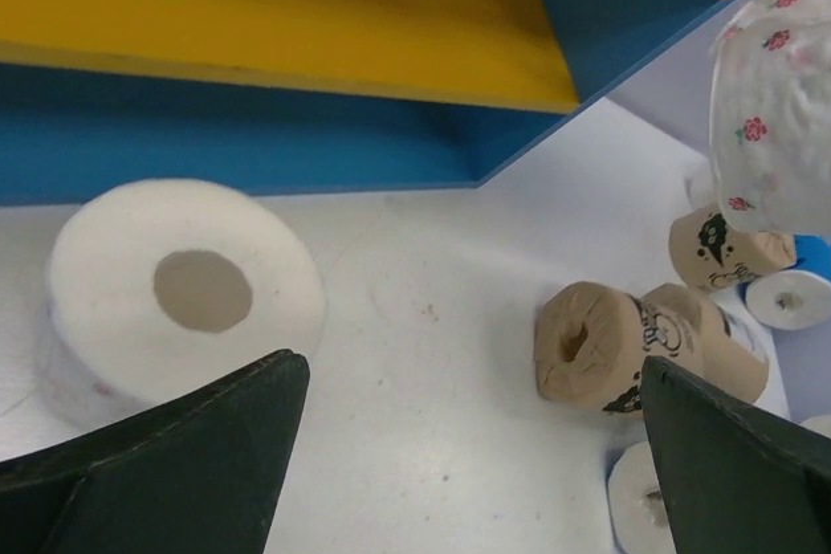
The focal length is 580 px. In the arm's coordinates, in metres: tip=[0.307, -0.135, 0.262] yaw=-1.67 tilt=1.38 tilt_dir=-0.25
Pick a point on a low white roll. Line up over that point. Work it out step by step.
Low white roll: pixel (183, 293)
Where the gripper would land: (210, 473)
Offset right in the picture ≈ -0.051 m
Offset up in the picture ≈ 0.057 m
Picture right, in the arm's axes = (cos(yaw), sin(yaw)) = (cos(-1.67), sin(-1.67)) = (-0.099, -0.995)
Picture up, in the arm's axes = (-sin(yaw), cos(yaw)) = (0.995, -0.099)
Move = offset right × picture right + offset up × picture up = -0.051 × (-0.099, -0.995) + 0.057 × (0.995, -0.099) = (0.062, 0.045) m
New position = tip + move = (0.307, -0.135) + (0.062, 0.045) = (0.369, -0.090) m
Length of the move = √(0.062² + 0.045²) = 0.077 m
Already lined up (within 0.02 m)? 0.077 ≥ 0.02, so no
